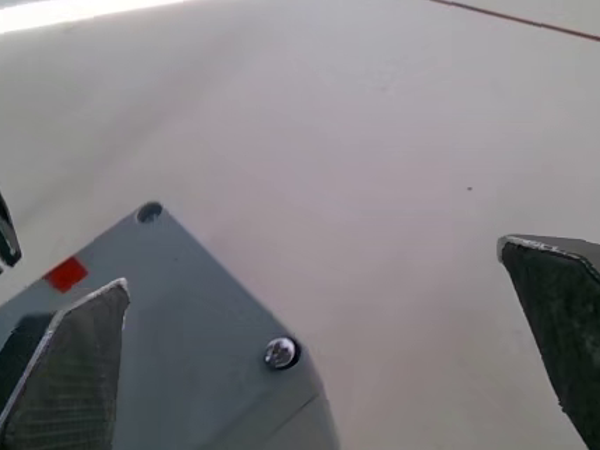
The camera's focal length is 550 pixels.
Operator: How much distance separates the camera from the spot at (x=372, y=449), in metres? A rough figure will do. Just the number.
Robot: 0.15
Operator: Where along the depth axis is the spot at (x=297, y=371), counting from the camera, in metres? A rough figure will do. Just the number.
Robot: 0.11
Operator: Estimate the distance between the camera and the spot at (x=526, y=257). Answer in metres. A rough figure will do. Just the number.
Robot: 0.10
